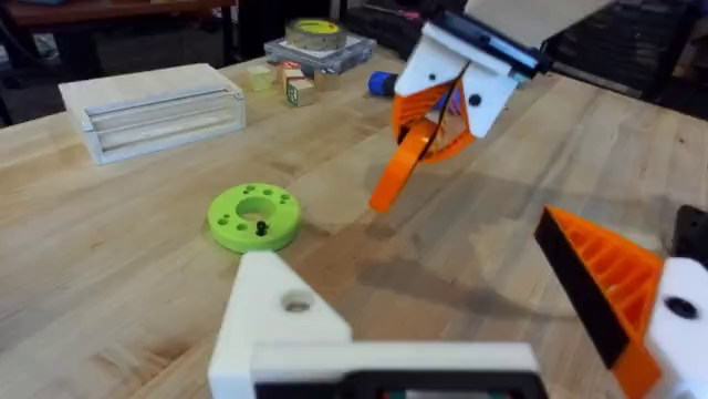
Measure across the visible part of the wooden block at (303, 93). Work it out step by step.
Actual size ≈ 4.3 cm
Opposite edges: (287, 93), (315, 93)
Apparent size = 315 − 287 = 28 px
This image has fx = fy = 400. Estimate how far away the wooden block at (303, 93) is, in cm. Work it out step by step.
Depth = focal length × actual size ÷ apparent size = 400 × 4.3 ÷ 28 = 61.4 cm
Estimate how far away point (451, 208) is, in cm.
46.1
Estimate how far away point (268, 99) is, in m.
0.625
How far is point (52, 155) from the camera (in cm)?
45.4
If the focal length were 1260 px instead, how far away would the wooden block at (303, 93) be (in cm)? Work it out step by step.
Depth = focal length × actual size ÷ apparent size = 1260 × 4.3 ÷ 28 = 193.5 cm
